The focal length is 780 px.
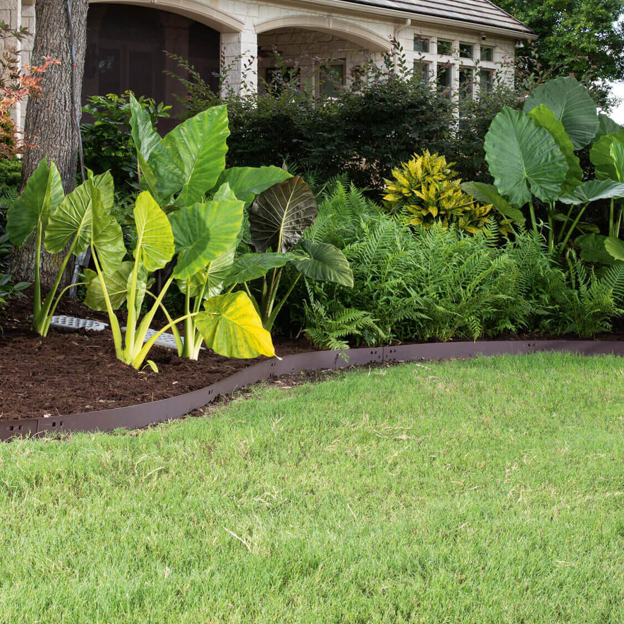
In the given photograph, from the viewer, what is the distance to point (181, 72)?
51.7 feet

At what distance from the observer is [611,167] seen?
273 inches

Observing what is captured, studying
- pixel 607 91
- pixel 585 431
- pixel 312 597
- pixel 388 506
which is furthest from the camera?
pixel 607 91

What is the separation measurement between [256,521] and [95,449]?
40.0 inches

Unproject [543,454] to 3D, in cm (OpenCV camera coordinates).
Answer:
(108, 66, 363)

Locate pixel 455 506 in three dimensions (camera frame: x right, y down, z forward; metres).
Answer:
(0.55, 0.74, 2.98)

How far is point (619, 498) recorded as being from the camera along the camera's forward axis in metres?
3.15

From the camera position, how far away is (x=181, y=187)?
4.99 metres

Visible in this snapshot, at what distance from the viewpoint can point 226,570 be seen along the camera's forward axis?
2.45 meters

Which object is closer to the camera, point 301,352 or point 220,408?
point 220,408

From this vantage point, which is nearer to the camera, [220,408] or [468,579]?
[468,579]

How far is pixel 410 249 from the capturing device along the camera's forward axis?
6.25m

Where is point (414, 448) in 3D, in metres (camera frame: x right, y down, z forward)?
(0.48, 0.64, 3.65)

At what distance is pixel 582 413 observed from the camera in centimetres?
440

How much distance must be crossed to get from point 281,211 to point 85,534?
10.3ft

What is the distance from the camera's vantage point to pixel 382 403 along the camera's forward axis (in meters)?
4.45

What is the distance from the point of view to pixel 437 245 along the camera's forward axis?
6462mm

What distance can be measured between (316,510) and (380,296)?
10.7ft

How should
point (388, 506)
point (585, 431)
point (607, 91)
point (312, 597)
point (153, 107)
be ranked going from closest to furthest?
point (312, 597)
point (388, 506)
point (585, 431)
point (153, 107)
point (607, 91)

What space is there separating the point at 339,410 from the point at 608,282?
331cm

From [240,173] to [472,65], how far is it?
13850 mm

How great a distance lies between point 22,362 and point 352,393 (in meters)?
1.93

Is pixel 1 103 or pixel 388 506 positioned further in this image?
pixel 1 103
